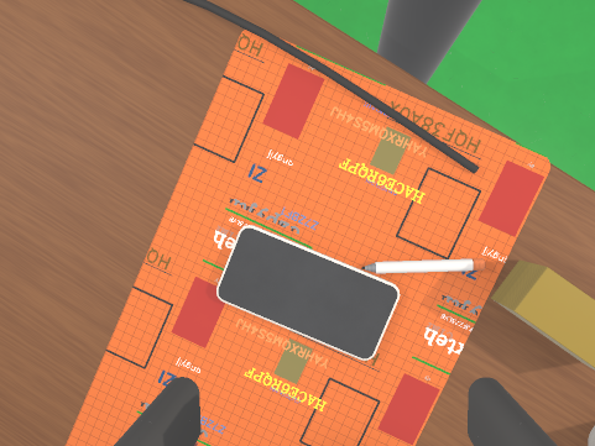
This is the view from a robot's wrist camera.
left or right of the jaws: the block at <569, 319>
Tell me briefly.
Right!
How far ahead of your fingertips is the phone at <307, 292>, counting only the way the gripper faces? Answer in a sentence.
It's 21.7 centimetres.
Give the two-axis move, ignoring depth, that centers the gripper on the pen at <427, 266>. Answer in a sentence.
Correction is 7.6 centimetres right and 1.2 centimetres up.
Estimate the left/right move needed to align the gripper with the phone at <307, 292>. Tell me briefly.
Roughly 1.9 centimetres left for the phone at <307, 292>.
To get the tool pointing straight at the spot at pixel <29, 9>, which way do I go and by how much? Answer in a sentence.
Move 25.3 centimetres left and 22.4 centimetres up to align with the spot at pixel <29, 9>.
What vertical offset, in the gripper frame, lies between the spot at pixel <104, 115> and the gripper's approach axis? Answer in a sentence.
That's 13.5 centimetres up, gripper frame.
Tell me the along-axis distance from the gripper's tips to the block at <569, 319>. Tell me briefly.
Around 17.3 centimetres to go.
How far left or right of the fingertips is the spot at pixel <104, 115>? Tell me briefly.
About 19.0 centimetres left.
